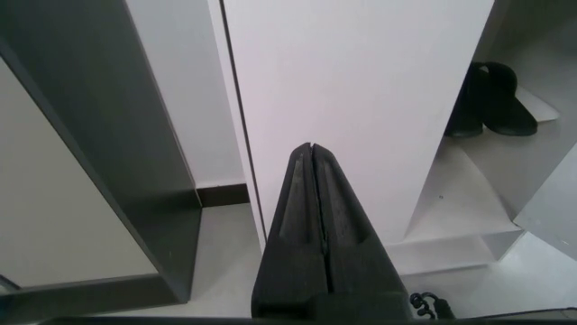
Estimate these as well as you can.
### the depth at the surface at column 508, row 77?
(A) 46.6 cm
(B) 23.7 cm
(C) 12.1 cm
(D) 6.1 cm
A

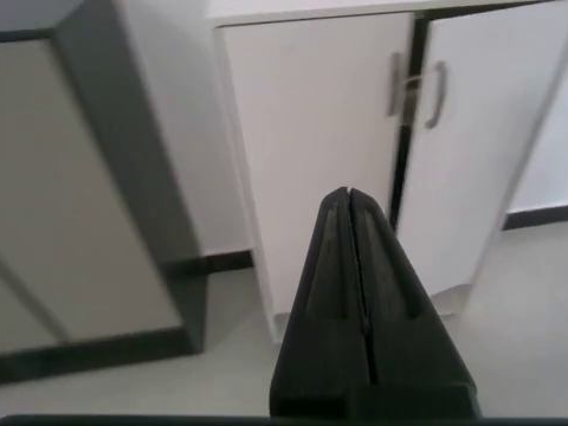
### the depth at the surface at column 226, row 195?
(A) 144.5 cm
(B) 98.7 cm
B

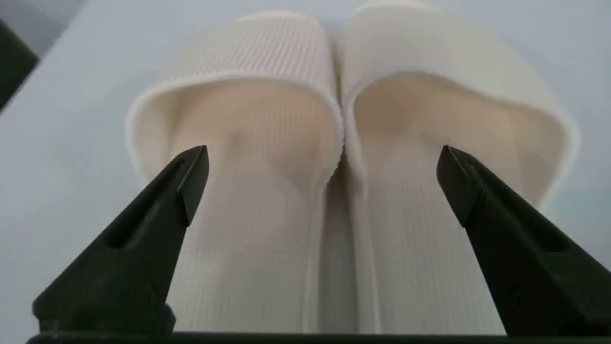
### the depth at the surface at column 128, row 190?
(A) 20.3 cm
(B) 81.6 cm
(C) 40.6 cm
A

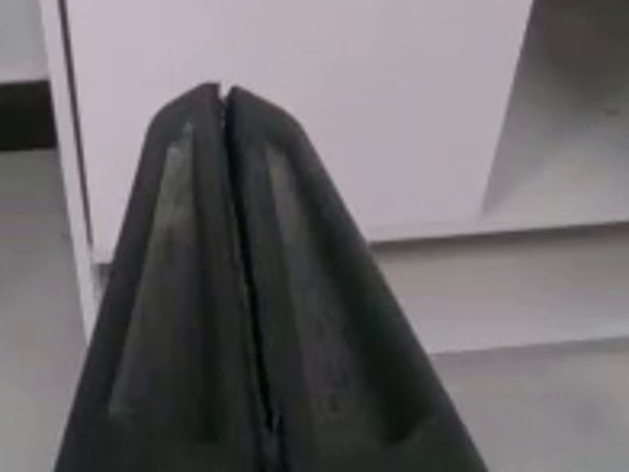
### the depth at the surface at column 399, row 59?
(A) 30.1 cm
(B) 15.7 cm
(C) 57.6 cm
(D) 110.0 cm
C

